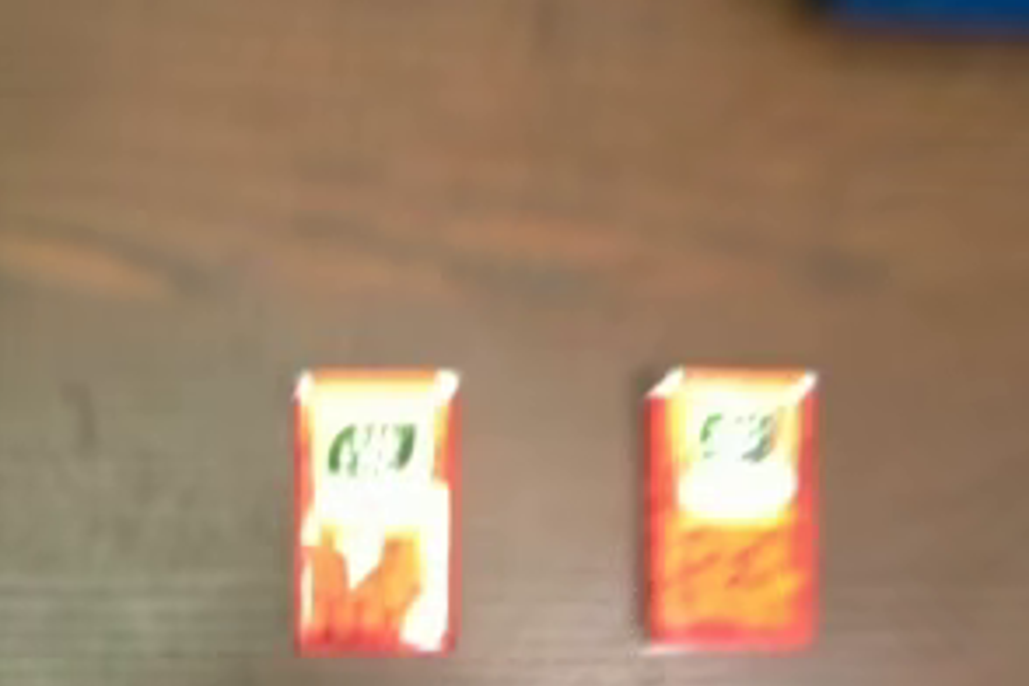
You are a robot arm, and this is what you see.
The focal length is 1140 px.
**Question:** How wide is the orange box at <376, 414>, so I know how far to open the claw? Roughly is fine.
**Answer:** Roughly 4 cm.

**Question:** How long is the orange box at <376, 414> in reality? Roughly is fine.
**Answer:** Roughly 7 cm.

